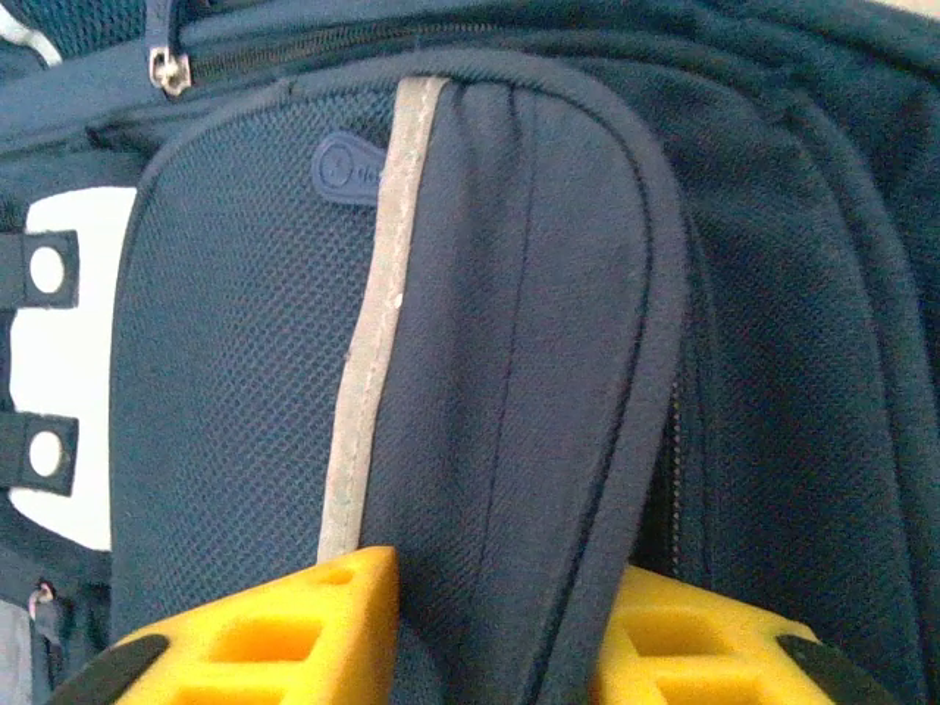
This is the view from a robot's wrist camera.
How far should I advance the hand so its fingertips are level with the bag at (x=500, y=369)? The bag at (x=500, y=369) is 1.1cm ahead.
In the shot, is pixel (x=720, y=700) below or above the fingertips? Pixel (x=720, y=700) appears below the fingertips in the shot.
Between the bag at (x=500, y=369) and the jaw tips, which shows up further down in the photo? The jaw tips are further down in the photo.
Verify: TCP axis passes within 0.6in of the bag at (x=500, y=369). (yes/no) no
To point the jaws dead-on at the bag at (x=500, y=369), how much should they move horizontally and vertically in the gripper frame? Go 0.4cm to the right and 3.2cm up.
